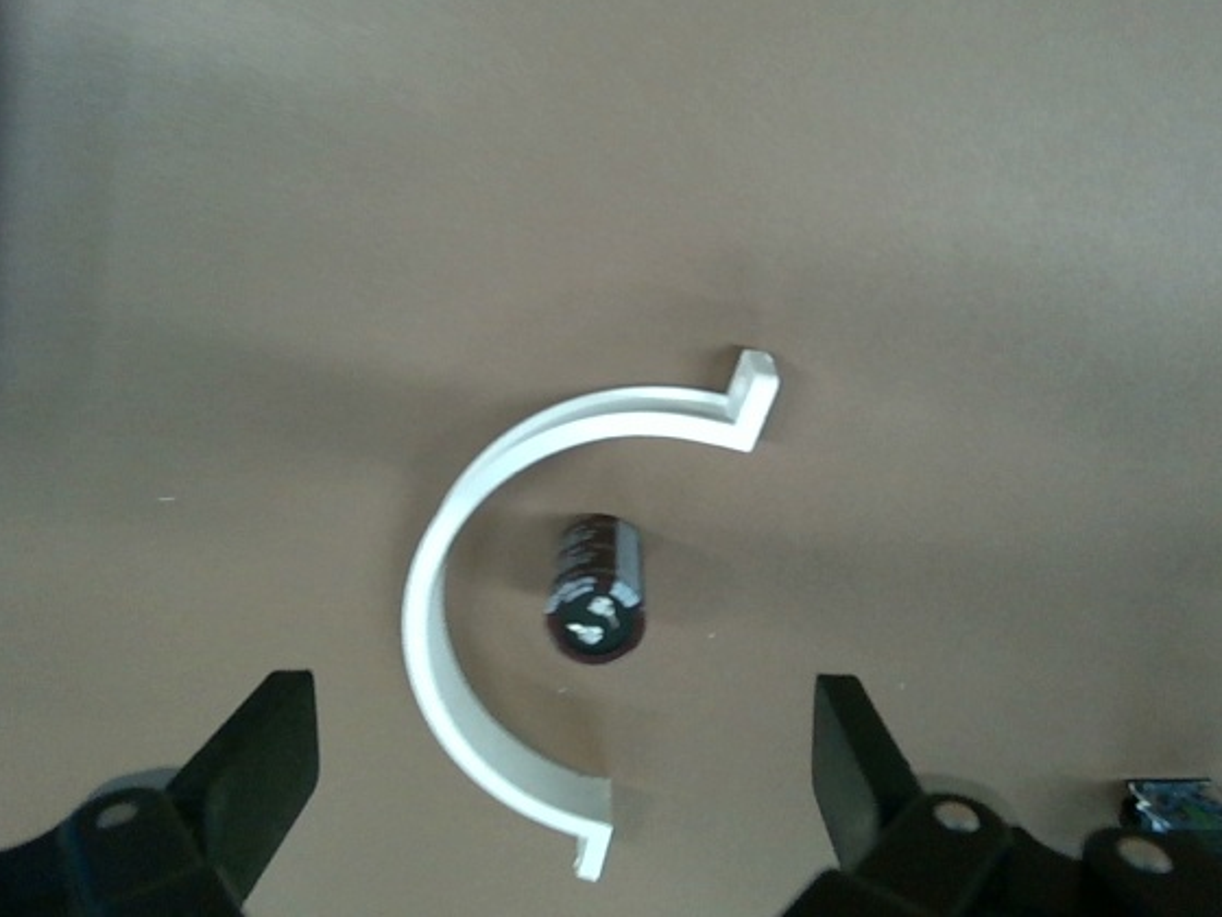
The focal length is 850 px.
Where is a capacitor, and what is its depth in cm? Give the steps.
Location: (594, 612)
Opposite edges: (553, 588), (642, 588)
Apparent size = 642 - 553 = 89 px
Real size: about 2.6 cm
Distance from the camera = focal length * real size / apparent size = 850 * 2.6 / 89 = 24.8 cm
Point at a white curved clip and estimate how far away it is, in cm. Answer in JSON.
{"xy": [564, 798], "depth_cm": 30.0}
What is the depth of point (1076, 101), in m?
0.25
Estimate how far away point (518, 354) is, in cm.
27.1
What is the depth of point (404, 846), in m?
0.33
